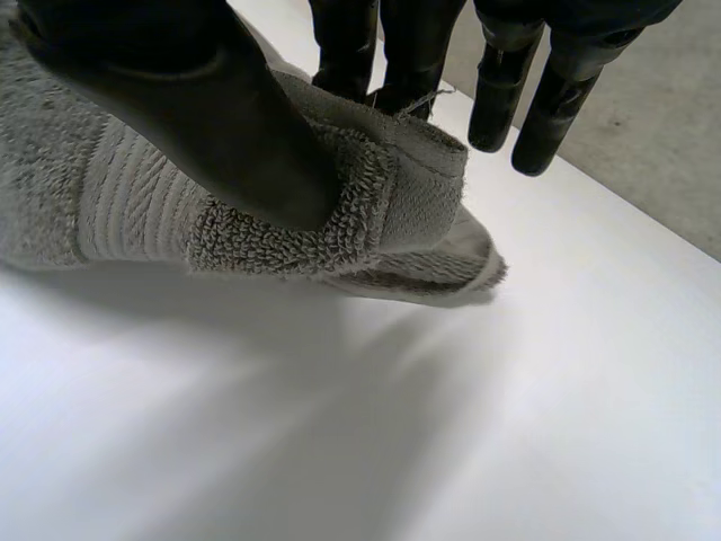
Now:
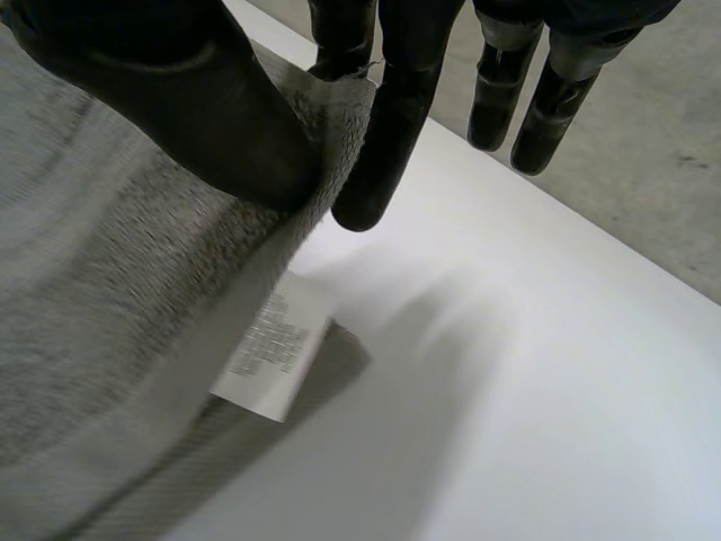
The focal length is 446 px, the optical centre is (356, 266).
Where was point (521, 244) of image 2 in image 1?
[634, 263]
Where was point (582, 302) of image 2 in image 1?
[691, 315]
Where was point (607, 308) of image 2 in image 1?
[711, 320]
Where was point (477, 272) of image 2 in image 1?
[608, 288]
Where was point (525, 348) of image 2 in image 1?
[654, 349]
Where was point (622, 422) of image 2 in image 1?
out of view
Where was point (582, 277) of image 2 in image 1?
[687, 293]
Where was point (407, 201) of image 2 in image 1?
[545, 227]
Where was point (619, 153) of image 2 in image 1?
[718, 181]
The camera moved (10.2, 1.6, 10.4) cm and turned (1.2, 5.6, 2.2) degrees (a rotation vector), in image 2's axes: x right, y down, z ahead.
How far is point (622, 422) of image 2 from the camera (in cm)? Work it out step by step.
Same point in image 1: out of view, so can't triangulate
Depth ~ 24.5 cm
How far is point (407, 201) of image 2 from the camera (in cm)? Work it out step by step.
Same point in image 1: (545, 227)
Lens distortion: small
Corrected for the turn = (545, 227) rotated by (-1.2, -5.6, -2.2) degrees = (494, 231)
Shift in x = 494 - 407 = 87 px
Pixels from centre = 494 - 356 = 138 px
Depth = (focal length * move right - pixels from centre * move ahead) / shift = (446 * 10.2 - 138 * 10.4) / 87 = (4549.2 - 1435.2) / 87 = 3114 / 87 = 35.8 cm
